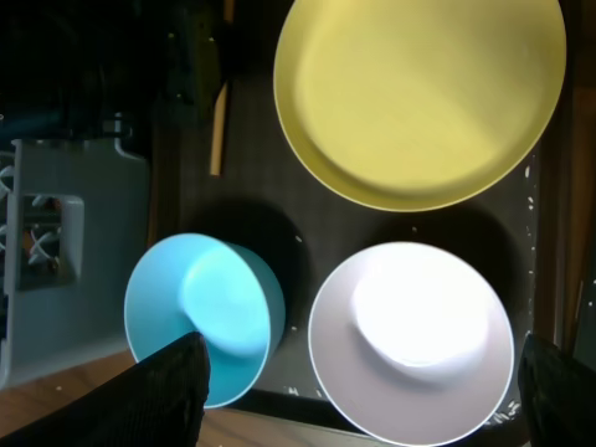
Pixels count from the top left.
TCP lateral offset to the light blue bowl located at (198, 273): 12.9 cm to the left
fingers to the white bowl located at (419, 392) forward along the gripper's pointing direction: 12.0 cm
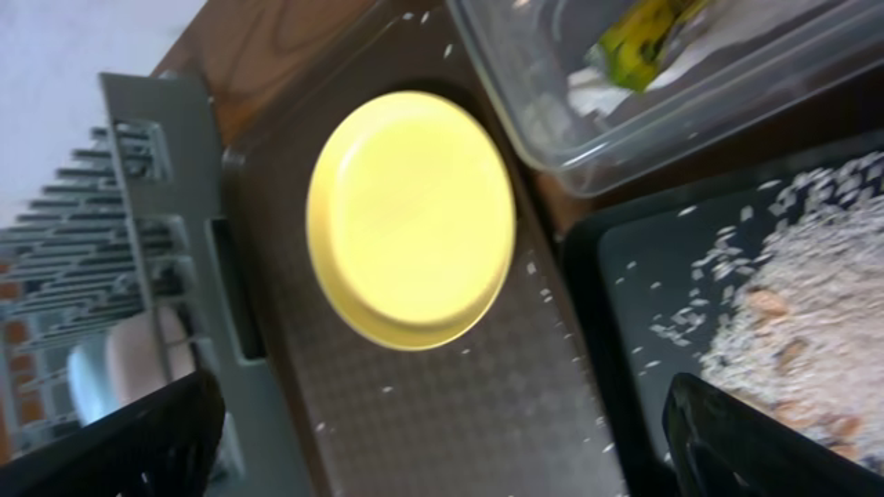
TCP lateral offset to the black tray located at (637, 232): 11.3 cm to the right
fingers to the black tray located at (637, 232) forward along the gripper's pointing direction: 16.5 cm
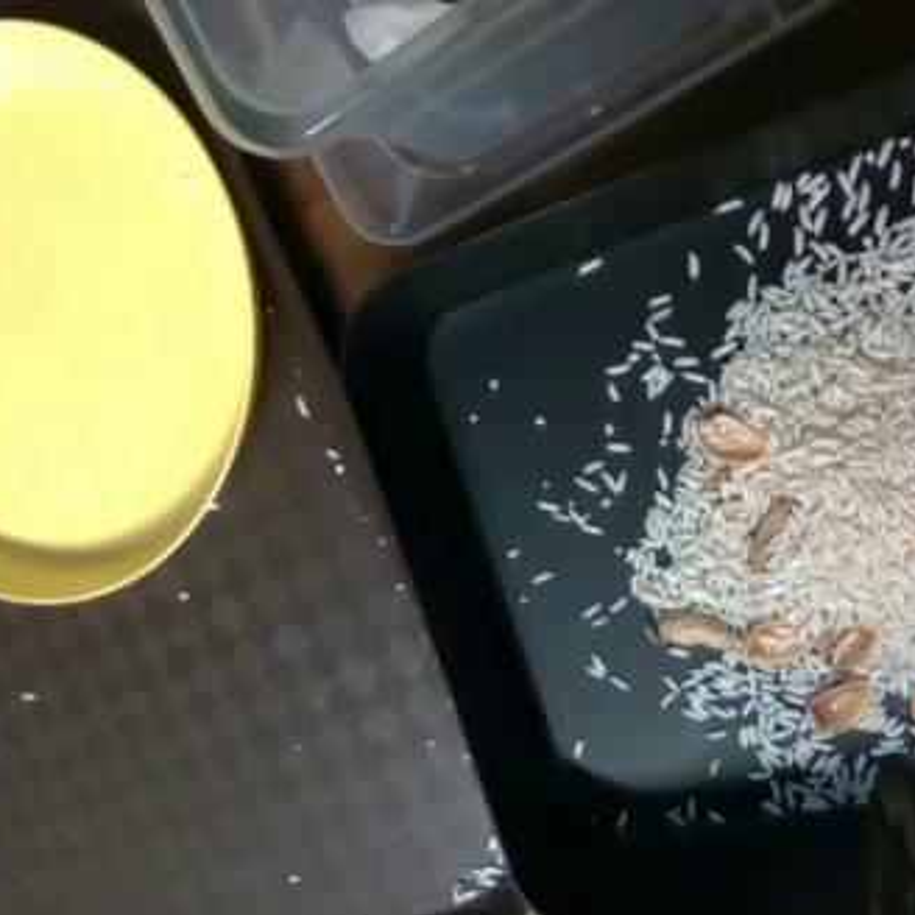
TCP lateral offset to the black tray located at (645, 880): 6.9 cm to the right
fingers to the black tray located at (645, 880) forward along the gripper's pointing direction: 12.0 cm
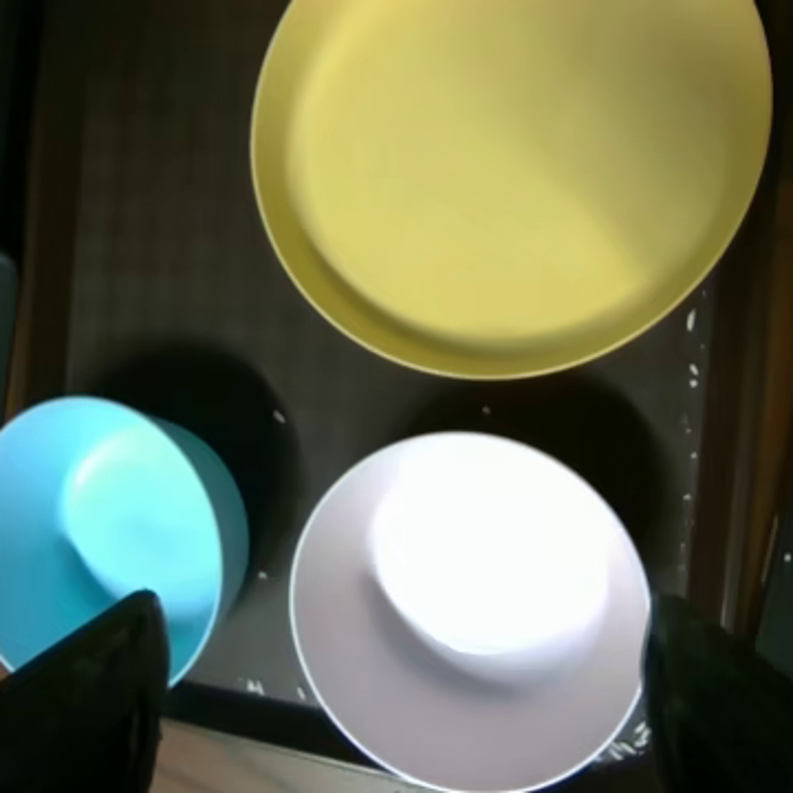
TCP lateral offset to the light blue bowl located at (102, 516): 13.3 cm to the left
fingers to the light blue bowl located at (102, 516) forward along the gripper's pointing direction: 19.4 cm
